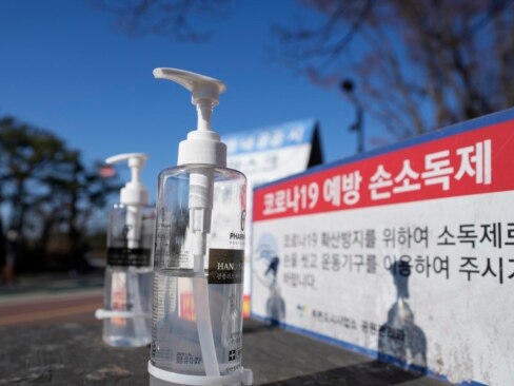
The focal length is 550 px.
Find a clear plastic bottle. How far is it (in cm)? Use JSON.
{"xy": [195, 278], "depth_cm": 38.5}
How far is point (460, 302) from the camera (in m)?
0.436
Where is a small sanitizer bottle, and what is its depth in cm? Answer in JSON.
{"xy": [130, 263], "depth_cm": 53.9}
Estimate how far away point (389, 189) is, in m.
0.503
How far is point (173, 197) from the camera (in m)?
0.412
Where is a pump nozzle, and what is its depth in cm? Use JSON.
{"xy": [204, 107], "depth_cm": 40.5}
